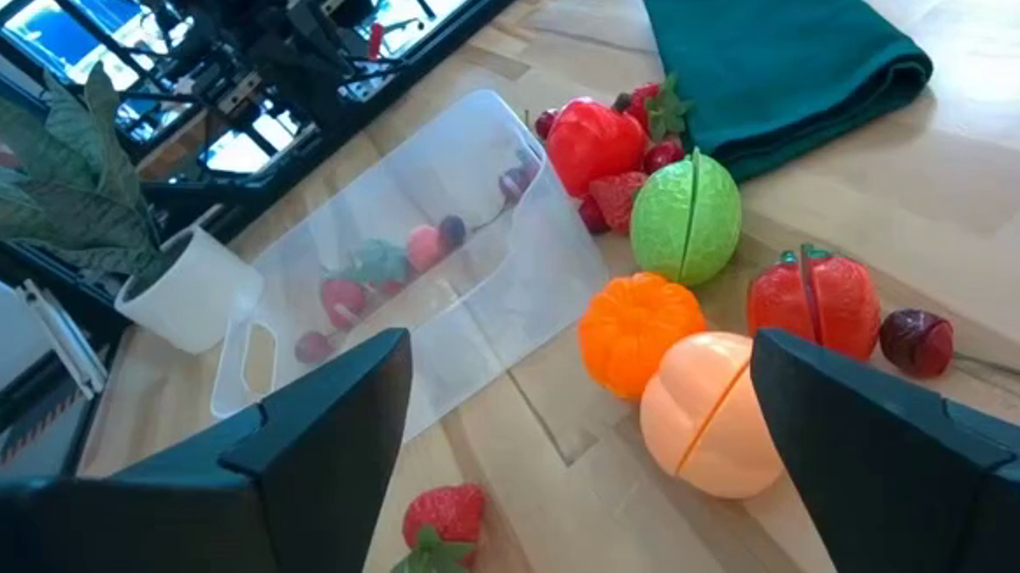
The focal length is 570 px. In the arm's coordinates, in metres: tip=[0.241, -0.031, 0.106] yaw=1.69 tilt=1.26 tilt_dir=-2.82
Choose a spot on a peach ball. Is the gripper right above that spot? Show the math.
Peach ball: pixel (722, 416)
Where the gripper would land: (778, 558)
Offset right in the image ~ 0.003 m
Offset up in the image ~ 0.027 m
Image right, in the arm's axes = (cos(yaw), sin(yaw)) = (cos(1.69), sin(1.69)) = (-0.119, 0.993)
Image up, in the arm's axes = (-sin(yaw), cos(yaw)) = (-0.993, -0.119)
Move = offset right * image right + offset up * image up = 0.003 * (-0.119, 0.993) + 0.027 * (-0.993, -0.119) = (-0.027, 0.000) m
Target = tip + move = (0.241, -0.031) + (-0.027, 0.000) = (0.214, -0.031) m
Length of the move = sqrt((-0.027)**2 + 0.000**2) = 0.027 m
Lined up (within 0.02 m)? 0.027 >= 0.02, so no
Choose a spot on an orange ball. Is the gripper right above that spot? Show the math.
Orange ball: pixel (638, 332)
Where the gripper would land: (778, 558)
Offset right in the image ~ -0.022 m
Offset up in the image ~ 0.077 m
Image right, in the arm's axes = (cos(yaw), sin(yaw)) = (cos(1.69), sin(1.69)) = (-0.119, 0.993)
Image up, in the arm's axes = (-sin(yaw), cos(yaw)) = (-0.993, -0.119)
Move = offset right * image right + offset up * image up = -0.022 * (-0.119, 0.993) + 0.077 * (-0.993, -0.119) = (-0.074, -0.031) m
Target = tip + move = (0.241, -0.031) + (-0.074, -0.031) = (0.167, -0.062) m
Length of the move = sqrt((-0.074)**2 + (-0.031)**2) = 0.080 m
Lined up (within 0.02 m)? 0.080 >= 0.02, so no
